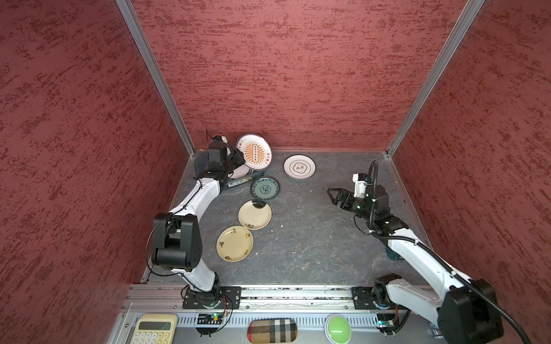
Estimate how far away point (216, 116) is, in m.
1.102
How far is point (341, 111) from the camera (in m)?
1.074
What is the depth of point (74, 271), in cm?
56.4
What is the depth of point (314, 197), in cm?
104.8
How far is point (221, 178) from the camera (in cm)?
66.8
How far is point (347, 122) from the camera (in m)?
1.127
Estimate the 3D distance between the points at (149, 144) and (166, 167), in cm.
16.1
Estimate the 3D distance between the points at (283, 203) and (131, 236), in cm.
62.6
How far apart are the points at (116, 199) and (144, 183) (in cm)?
15.7
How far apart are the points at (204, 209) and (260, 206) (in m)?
0.453
